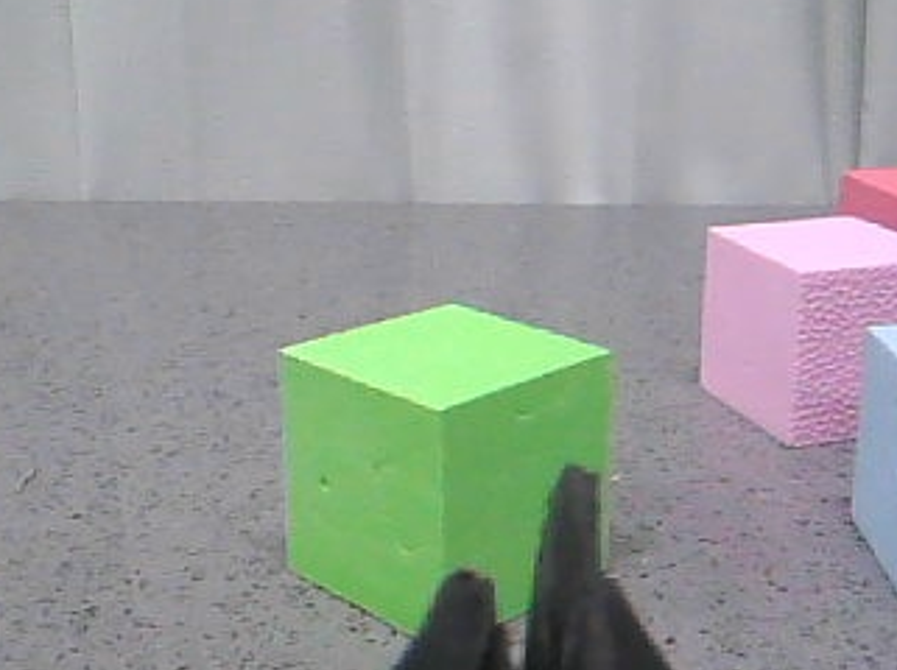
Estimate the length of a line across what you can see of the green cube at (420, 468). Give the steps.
Physical span ~ 8.2 cm
Edges: (286, 474), (610, 461)
Span in the image = sqrt((610 - 286)**2 + (474 - 461)**2) = 324 px
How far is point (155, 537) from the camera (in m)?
0.378
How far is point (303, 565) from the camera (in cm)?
35.5
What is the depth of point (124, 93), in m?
0.771
